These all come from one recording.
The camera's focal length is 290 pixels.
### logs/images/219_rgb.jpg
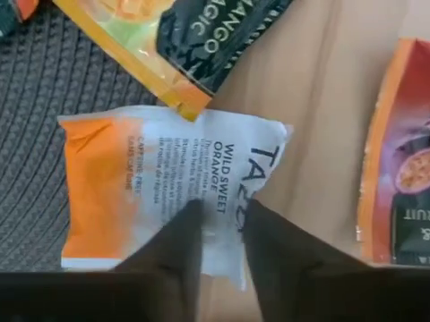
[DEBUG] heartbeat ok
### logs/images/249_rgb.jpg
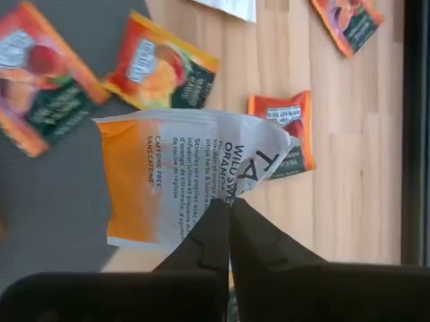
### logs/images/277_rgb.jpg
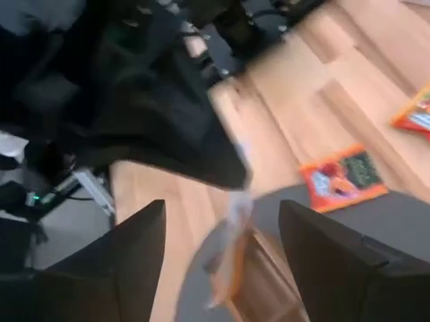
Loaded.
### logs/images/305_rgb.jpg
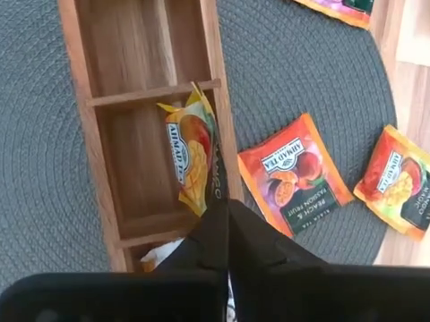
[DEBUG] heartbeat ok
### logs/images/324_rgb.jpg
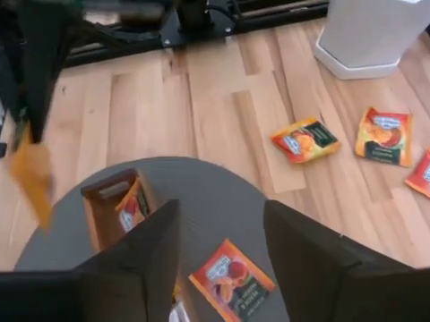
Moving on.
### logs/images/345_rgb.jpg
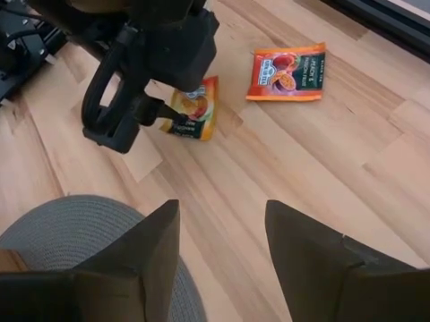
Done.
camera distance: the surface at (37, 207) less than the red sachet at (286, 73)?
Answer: No
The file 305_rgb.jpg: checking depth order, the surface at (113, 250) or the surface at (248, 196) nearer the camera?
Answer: The surface at (113, 250)
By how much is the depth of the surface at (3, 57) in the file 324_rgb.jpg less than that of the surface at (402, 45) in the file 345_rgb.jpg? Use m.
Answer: 0.133 meters
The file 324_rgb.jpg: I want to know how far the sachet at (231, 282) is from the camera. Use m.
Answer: About 0.328 meters
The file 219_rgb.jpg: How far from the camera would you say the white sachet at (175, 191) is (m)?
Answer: About 0.094 meters
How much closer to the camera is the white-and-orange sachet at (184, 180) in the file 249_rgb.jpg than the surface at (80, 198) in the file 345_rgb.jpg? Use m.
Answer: 0.234 meters
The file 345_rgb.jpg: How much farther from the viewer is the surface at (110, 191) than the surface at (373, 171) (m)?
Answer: About 0.085 meters
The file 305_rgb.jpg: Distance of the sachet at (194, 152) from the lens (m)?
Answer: About 0.151 meters
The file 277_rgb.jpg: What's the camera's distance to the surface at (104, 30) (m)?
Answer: About 0.100 meters
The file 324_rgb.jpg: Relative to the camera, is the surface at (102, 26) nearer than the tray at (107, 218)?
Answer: No
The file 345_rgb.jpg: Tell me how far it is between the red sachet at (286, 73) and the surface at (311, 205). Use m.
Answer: About 0.140 meters
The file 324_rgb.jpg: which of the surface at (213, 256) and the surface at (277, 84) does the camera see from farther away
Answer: The surface at (277, 84)
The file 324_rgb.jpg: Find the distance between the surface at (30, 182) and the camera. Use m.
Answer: About 0.158 meters
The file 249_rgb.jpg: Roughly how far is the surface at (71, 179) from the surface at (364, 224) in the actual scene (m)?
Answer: About 0.294 meters
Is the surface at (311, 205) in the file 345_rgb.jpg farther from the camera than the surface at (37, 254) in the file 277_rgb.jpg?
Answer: No
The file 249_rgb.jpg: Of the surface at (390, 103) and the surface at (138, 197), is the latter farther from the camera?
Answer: No
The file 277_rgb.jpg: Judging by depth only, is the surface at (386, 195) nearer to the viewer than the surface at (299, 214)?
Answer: No
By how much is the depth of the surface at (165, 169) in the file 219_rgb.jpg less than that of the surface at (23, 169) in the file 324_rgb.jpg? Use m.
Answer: 0.058 meters
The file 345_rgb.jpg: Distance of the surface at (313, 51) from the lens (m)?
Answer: About 0.311 meters
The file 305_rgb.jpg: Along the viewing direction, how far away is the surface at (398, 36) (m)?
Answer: About 0.230 meters
